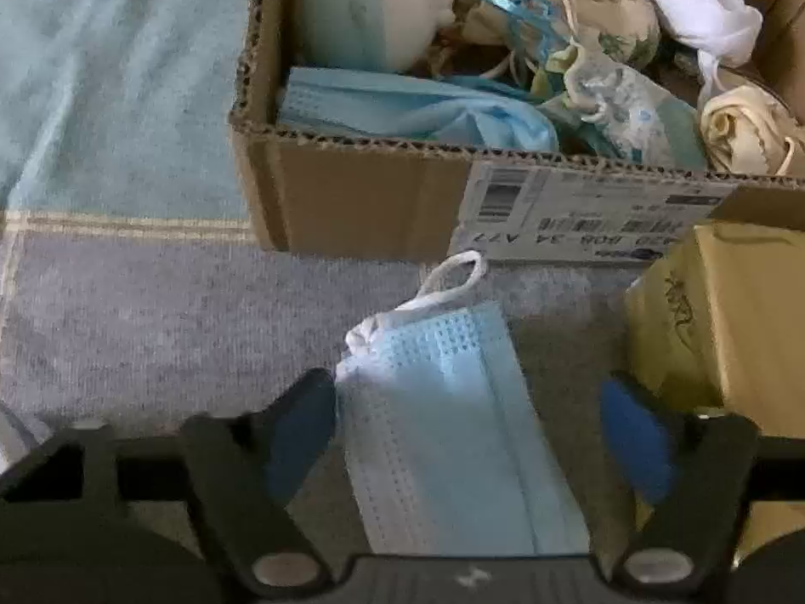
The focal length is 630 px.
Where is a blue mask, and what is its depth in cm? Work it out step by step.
Pixel: (325, 99)
Edges: (282, 97), (549, 120)
Size in the image = sqrt((549 - 282)**2 + (120 - 97)**2) = 268 px
True size ~ 7.7 cm
Depth = focal length * true size / size in the image = 630 * 7.7 / 268 = 18.1 cm
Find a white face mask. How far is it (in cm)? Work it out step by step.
Pixel: (453, 469)
Edges: (348, 470), (528, 401)
Size in the image = sqrt((528 - 348)**2 + (470 - 401)**2) = 193 px
True size ~ 5.0 cm
Depth = focal length * true size / size in the image = 630 * 5.0 / 193 = 16.3 cm
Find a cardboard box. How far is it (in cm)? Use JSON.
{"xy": [788, 330], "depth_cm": 15.2}
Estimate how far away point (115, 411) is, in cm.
16.5
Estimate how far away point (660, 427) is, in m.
0.105
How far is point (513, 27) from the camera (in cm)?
20.9
